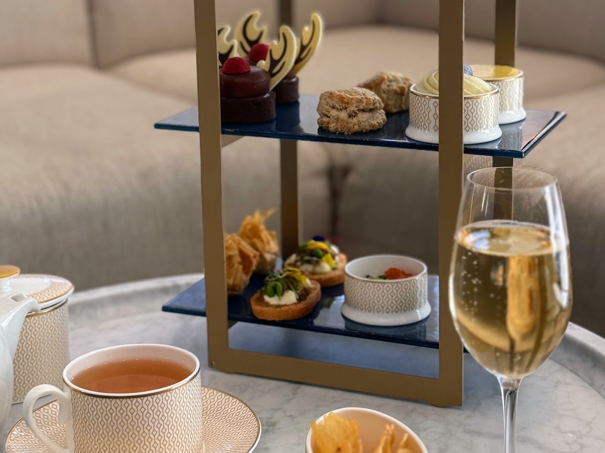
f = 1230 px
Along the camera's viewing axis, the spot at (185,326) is 0.989 meters out.
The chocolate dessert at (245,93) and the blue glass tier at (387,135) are 0.111 meters apart.
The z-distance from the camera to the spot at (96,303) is 1.027 meters.
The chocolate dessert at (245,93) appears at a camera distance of 0.888 meters.
